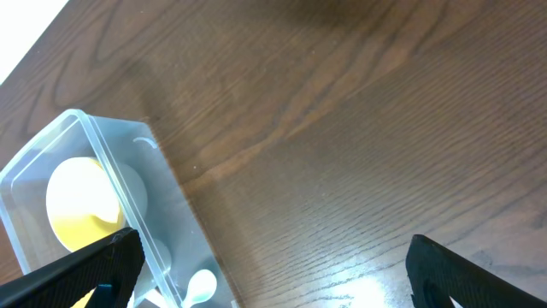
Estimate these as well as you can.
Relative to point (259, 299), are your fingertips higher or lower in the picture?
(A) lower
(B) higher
B

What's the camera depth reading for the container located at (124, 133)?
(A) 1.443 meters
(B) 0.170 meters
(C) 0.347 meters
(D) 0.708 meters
C

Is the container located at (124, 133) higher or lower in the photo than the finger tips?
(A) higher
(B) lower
A

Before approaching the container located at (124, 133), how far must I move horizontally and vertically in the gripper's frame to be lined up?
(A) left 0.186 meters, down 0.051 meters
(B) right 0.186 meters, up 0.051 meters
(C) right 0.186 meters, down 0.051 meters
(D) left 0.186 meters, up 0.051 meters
A

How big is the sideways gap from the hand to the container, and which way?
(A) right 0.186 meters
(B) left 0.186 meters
B

